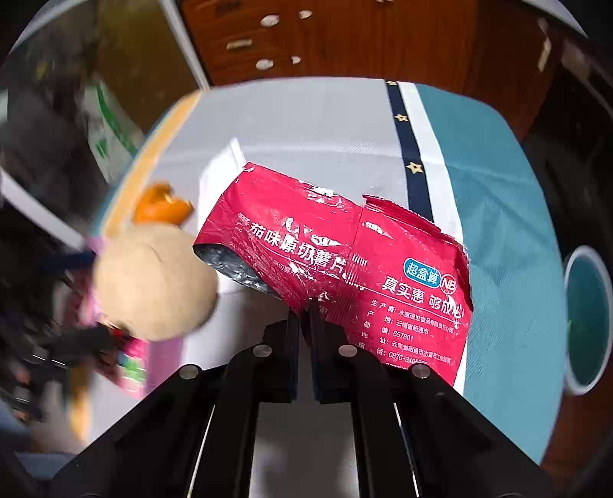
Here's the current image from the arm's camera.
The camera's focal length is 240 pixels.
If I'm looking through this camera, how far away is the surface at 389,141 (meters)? I'd say 0.214 meters.
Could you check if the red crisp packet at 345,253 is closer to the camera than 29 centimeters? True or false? True
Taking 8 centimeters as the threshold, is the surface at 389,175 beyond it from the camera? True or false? True
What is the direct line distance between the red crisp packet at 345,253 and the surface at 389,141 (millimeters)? I'd say 150 millimeters.
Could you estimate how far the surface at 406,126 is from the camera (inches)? Maybe 8.7 inches.
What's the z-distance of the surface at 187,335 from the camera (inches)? About 6.4 inches.
